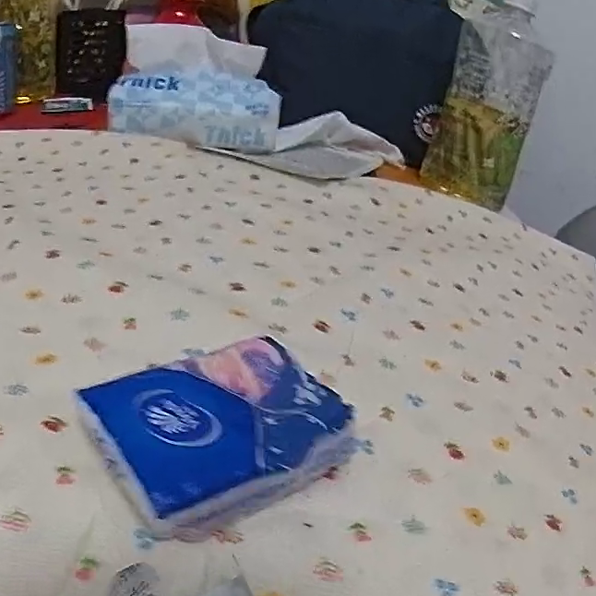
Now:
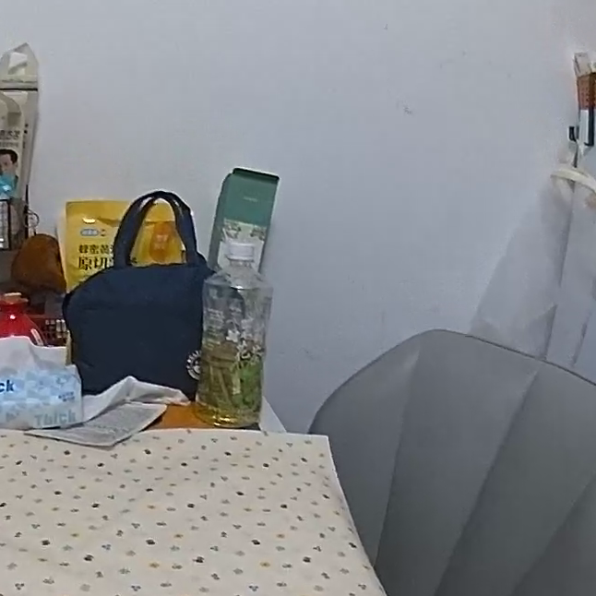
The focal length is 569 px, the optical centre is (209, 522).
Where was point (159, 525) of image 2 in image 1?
[424, 302]
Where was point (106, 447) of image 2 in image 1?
[315, 180]
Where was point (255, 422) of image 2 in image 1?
[497, 211]
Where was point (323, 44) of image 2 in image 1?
out of view
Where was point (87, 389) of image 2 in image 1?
[271, 120]
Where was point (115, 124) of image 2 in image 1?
out of view
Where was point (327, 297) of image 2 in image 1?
[550, 110]
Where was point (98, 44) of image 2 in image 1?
out of view
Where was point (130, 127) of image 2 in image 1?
out of view
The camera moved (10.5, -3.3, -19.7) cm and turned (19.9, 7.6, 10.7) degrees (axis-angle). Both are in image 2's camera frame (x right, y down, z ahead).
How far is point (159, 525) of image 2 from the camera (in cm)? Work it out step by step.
Match in image 1: (424, 302)
Lens distortion: too large to triangulate
Estimated depth ~ 50.0 cm
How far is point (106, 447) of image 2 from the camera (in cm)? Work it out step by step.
Match in image 1: (315, 180)
Lens distortion: too large to triangulate
Estimated depth ~ 63.2 cm
